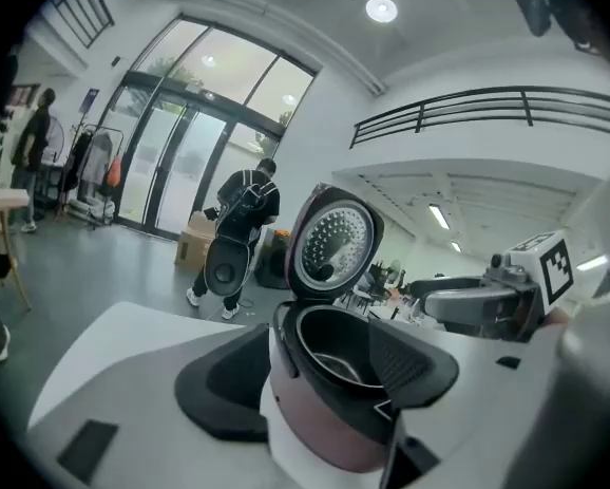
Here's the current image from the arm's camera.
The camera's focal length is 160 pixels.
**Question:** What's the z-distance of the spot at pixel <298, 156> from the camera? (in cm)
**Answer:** 282.1

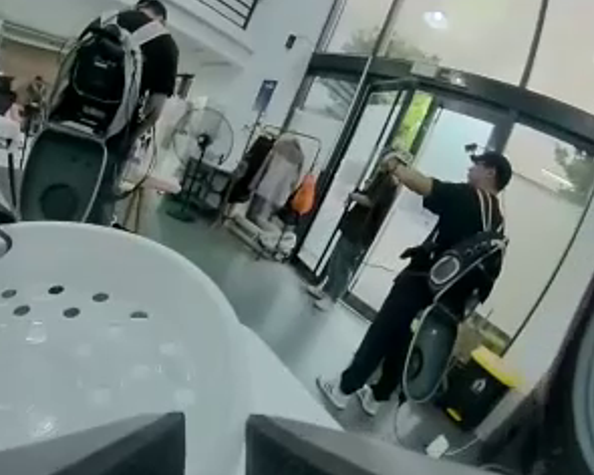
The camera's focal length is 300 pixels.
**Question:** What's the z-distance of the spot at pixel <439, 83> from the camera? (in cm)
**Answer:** 305.2

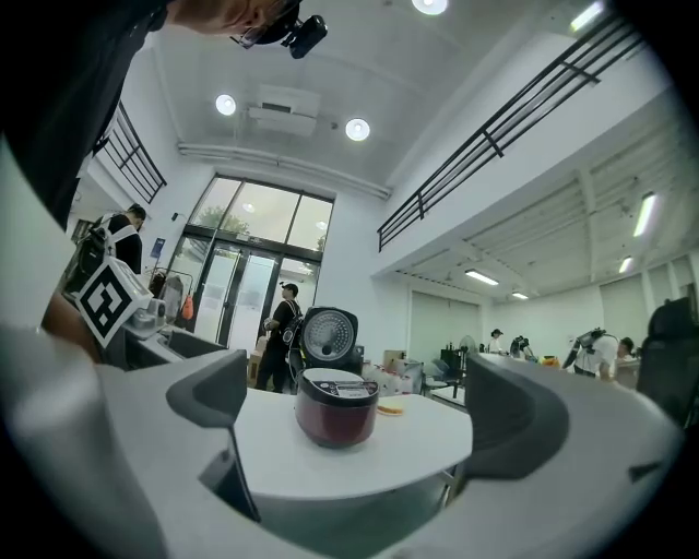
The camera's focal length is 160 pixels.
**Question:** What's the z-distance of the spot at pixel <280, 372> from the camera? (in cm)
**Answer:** 218.3

